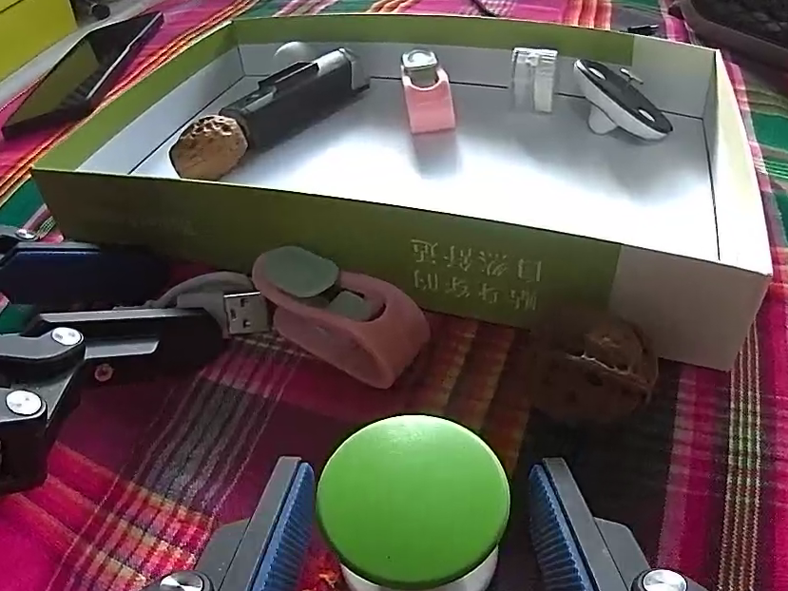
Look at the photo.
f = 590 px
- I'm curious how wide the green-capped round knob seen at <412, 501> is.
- 3.3 cm.
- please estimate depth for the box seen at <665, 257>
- 12.0 cm.
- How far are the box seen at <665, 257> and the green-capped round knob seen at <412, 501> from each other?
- 7.5 cm.
